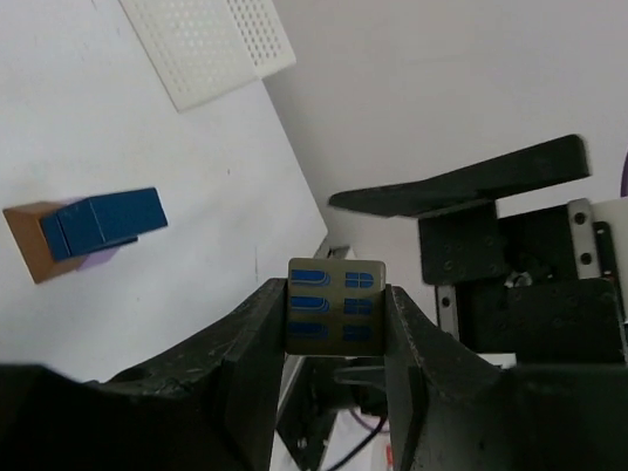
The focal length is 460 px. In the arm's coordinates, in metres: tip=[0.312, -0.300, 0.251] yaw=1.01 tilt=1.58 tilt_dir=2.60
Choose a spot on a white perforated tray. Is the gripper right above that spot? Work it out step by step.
White perforated tray: pixel (200, 11)
Spot straight below the gripper: left of the image
Error right in the image ≈ -0.008 m (measured in the arm's xy plane; from this camera angle, the point appears right of the landing spot)
Error up in the image ≈ 0.351 m
Image right, in the arm's axes = (cos(yaw), sin(yaw)) = (cos(1.01), sin(1.01)) = (0.532, 0.847)
Image up, in the arm's axes = (-sin(yaw), cos(yaw)) = (-0.847, 0.532)
Move = error right × image right + error up × image up = -0.008 × (0.532, 0.847) + 0.351 × (-0.847, 0.532) = (-0.302, 0.180) m
Target = tip + move = (0.312, -0.300) + (-0.302, 0.180) = (0.010, -0.120) m
Length of the move = √((-0.302)² + 0.180²) = 0.352 m
Lined up (within 0.02 m)? 0.352 ≥ 0.02, so no
